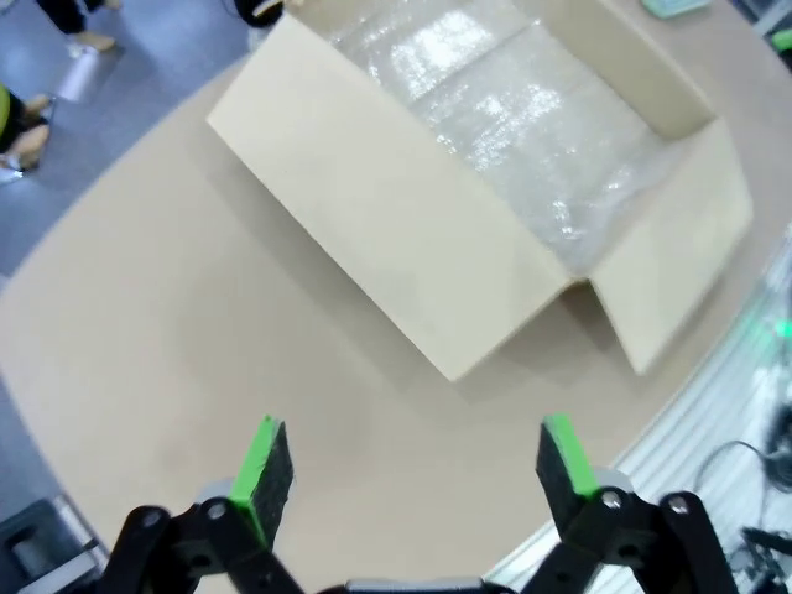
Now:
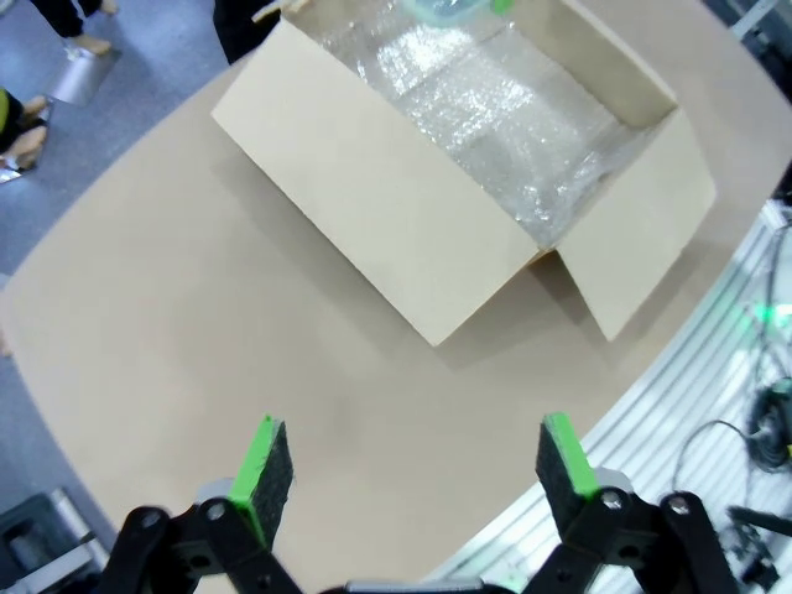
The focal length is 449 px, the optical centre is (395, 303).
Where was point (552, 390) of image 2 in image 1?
[576, 422]
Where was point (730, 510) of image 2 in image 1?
[744, 531]
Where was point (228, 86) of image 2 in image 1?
[225, 89]
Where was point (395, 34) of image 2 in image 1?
[410, 30]
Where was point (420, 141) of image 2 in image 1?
[436, 151]
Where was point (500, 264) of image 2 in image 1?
[528, 293]
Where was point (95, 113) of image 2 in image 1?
[98, 111]
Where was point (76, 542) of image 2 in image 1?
[79, 549]
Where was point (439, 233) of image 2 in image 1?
[461, 257]
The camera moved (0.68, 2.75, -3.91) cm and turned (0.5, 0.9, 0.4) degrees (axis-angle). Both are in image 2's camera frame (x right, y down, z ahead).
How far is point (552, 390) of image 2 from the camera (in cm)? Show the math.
In image 1: (576, 422)
Lens distortion: too large to triangulate
Estimated depth ~ 44.6 cm
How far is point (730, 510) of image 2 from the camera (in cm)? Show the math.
In image 1: (744, 531)
Lens distortion: too large to triangulate
Estimated depth ~ 51.4 cm
